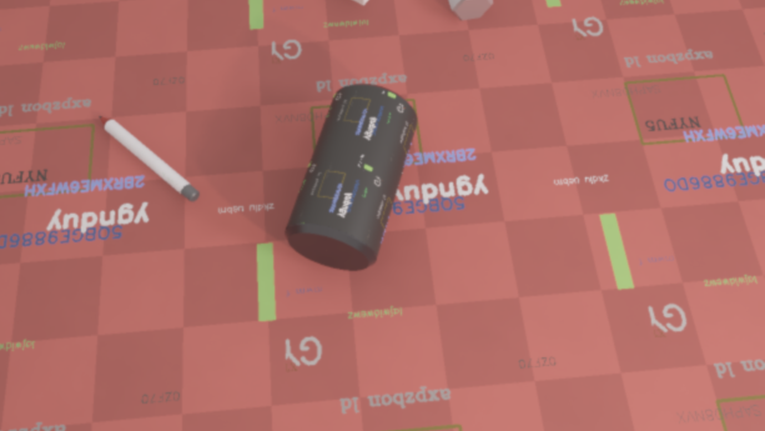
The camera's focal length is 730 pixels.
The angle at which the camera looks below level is 65°.
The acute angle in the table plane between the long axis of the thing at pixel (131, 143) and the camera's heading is 52°.
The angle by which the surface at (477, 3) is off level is 89°.
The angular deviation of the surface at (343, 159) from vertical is 81°.
